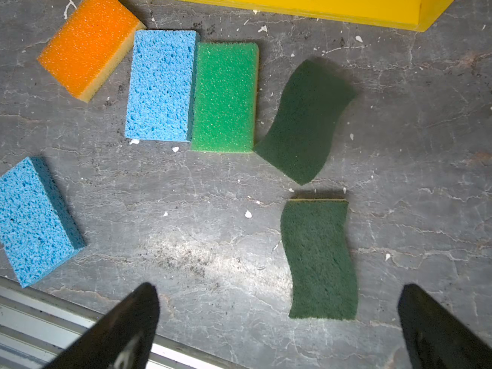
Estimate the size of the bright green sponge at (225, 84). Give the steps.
Real span ≈ 11.3 cm
Endpoints: (222, 152), (227, 43)
Span in the image = √((227 - 222)² + (152 - 43)²) = 109 px
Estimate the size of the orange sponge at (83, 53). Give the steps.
Real span ≈ 11.2 cm
Endpoints: (60, 82), (122, 5)
Span in the image = √((122 - 60)² + (82 - 5)²) = 99 px
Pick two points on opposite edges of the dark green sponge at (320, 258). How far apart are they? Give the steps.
Real span ≈ 6.2 cm
Endpoints: (288, 262), (349, 256)
Span in the image = √((349 - 288)² + (262 - 256)²) = 61 px
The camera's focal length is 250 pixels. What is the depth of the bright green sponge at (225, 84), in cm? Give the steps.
Depth = focal length · real span / span in the image = 250 · 11.3 / 109 = 25.9 cm
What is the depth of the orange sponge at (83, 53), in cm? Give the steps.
Depth = focal length · real span / span in the image = 250 · 11.2 / 99 = 28.3 cm
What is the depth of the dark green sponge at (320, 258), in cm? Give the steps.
Depth = focal length · real span / span in the image = 250 · 6.2 / 61 = 25.4 cm
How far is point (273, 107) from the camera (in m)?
0.294
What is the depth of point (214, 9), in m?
0.307
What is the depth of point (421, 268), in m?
0.270
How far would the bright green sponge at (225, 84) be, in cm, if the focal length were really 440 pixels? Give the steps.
Depth = focal length · real span / span in the image = 440 · 11.3 / 109 = 45.6 cm
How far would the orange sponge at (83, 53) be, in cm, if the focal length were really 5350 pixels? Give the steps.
Depth = focal length · real span / span in the image = 5350 · 11.2 / 99 = 605.3 cm
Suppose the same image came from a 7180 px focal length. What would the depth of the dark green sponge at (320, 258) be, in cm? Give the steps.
Depth = focal length · real span / span in the image = 7180 · 6.2 / 61 = 729.8 cm
